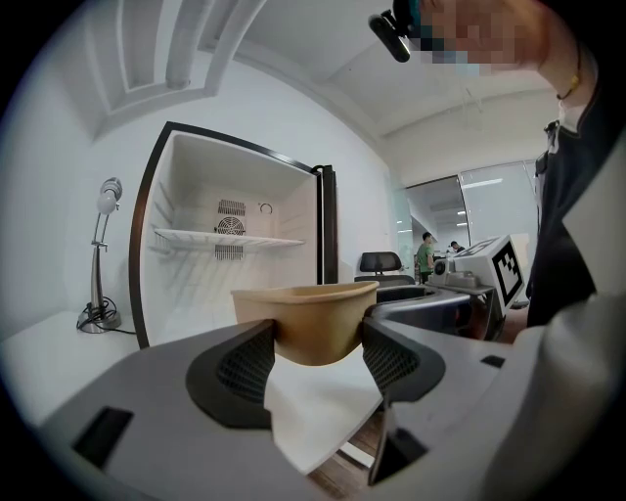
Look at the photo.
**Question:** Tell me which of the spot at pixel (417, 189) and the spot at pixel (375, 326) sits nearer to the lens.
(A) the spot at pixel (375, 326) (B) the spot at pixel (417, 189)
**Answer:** A

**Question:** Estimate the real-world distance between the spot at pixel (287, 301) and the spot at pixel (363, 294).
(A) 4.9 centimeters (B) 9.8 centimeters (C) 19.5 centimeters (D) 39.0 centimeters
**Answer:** A

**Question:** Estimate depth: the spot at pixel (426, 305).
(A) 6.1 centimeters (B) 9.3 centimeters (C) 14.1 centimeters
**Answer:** B

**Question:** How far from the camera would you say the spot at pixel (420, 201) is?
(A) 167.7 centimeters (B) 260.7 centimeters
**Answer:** B

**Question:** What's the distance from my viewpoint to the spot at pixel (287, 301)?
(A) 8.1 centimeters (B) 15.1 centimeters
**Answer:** A

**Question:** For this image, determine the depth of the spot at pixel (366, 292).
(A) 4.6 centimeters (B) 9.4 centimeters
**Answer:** B

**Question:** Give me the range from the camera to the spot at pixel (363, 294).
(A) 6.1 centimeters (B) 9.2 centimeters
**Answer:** B

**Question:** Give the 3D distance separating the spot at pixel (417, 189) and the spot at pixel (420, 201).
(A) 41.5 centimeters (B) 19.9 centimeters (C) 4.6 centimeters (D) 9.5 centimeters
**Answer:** A

